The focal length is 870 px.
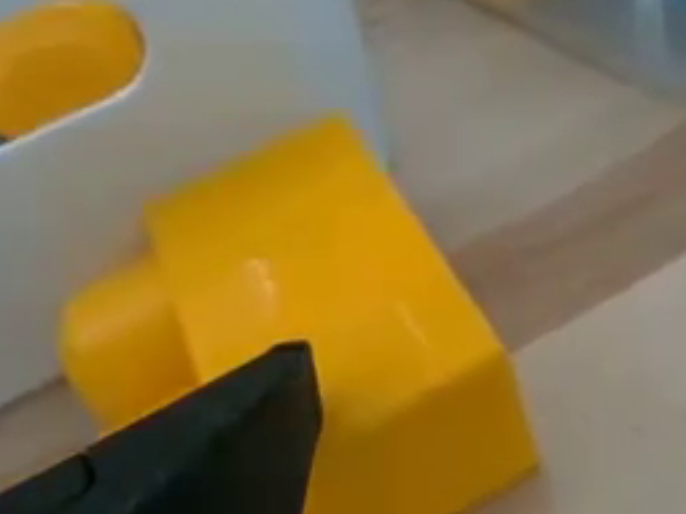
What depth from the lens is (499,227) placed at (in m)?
0.169

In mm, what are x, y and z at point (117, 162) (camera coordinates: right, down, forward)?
(-35, -15, 149)

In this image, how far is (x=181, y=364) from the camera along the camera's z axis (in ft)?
0.479

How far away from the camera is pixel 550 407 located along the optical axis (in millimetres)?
139

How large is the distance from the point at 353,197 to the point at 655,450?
0.061 meters

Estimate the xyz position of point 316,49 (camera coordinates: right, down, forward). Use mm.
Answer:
(-4, -35, 151)

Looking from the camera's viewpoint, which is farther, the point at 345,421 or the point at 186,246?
the point at 186,246

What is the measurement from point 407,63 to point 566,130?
0.050 m

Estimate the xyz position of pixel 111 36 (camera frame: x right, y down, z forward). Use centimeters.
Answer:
(-3.5, -3.4, 14.3)

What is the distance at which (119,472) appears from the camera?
75 mm

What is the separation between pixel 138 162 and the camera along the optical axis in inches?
5.92

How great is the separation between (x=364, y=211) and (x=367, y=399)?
1.37 inches

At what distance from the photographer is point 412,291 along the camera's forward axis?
123 millimetres

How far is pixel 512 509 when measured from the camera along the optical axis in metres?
0.130

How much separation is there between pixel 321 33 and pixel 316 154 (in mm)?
20

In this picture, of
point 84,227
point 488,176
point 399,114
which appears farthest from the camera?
point 399,114

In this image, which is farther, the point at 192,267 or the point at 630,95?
the point at 630,95

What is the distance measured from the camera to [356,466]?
0.114m

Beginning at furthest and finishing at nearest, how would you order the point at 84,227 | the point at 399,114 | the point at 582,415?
the point at 399,114, the point at 84,227, the point at 582,415

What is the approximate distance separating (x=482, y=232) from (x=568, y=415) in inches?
1.77

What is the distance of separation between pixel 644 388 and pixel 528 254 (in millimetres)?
37

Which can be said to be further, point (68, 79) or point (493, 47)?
point (493, 47)

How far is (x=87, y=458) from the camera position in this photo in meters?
0.079
